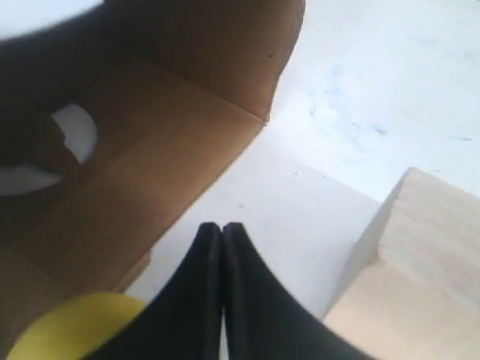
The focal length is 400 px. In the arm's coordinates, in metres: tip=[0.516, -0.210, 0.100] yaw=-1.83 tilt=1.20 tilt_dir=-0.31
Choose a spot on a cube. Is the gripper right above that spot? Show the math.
Cube: at (414, 269)
Where the gripper would land: (195, 355)
Gap right in the picture ≈ 0.072 m
Gap up in the picture ≈ 0.011 m
Picture right, in the arm's axes = (cos(yaw), sin(yaw)) = (cos(-1.83), sin(-1.83)) = (-0.256, -0.967)
Picture up, in the arm's axes = (-sin(yaw), cos(yaw)) = (0.967, -0.256)
Move = gap right * picture right + gap up * picture up = 0.072 * (-0.256, -0.967) + 0.011 * (0.967, -0.256) = (-0.008, -0.072) m
New position = tip + move = (0.516, -0.210) + (-0.008, -0.072) = (0.508, -0.282) m
Distance to move = sqrt((-0.008)^2 + (-0.072)^2) = 0.072 m
Lined up (within 0.02 m)? 0.072 >= 0.02, so no
